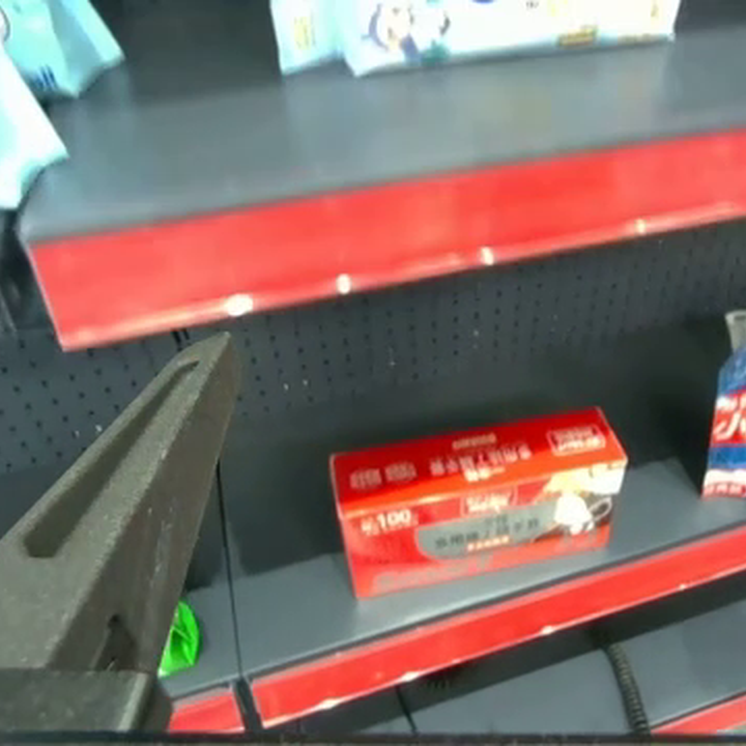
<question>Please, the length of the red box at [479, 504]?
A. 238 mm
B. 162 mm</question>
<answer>A.</answer>
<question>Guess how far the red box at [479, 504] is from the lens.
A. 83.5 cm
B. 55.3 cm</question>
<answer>B.</answer>
